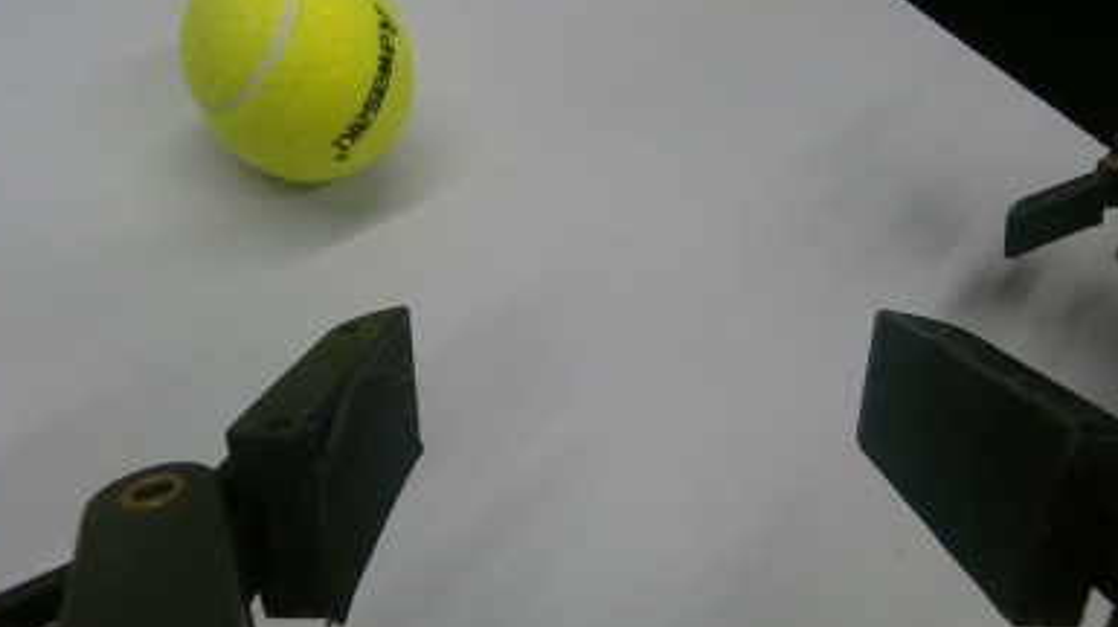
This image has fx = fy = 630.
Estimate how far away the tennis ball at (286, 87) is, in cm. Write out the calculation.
True span ≈ 6.0 cm
Endpoints: (190, 87), (410, 87)
Apparent span = 410 - 190 = 220 px
Distance = focal length × true span / apparent span = 630 × 6.0 / 220 = 17.2 cm
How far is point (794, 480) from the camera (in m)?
0.213
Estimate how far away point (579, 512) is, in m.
0.187
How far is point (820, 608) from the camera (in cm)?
19.3
